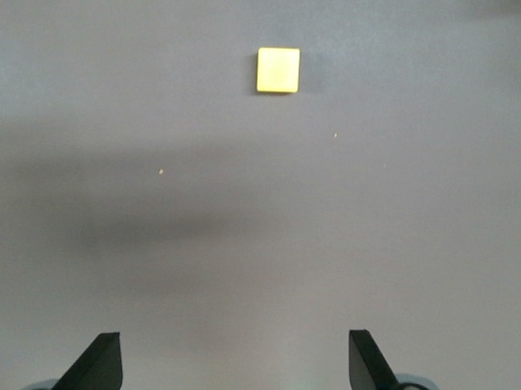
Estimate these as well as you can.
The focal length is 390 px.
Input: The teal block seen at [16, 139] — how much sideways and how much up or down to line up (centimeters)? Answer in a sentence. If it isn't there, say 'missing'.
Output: missing
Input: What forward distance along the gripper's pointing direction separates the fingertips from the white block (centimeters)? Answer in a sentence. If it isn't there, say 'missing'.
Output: missing
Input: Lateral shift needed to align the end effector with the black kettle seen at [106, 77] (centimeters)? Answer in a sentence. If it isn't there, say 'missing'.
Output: missing
